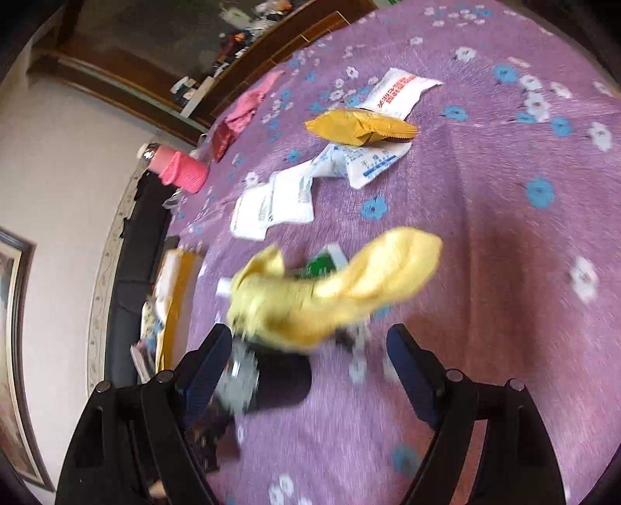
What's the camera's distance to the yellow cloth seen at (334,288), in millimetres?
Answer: 134 mm
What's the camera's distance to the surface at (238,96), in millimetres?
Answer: 1057 mm
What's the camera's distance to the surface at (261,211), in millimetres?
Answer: 280 mm
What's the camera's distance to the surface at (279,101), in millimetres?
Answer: 382 mm
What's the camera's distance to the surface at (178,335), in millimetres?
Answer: 314 mm
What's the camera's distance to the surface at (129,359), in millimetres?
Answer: 989 mm
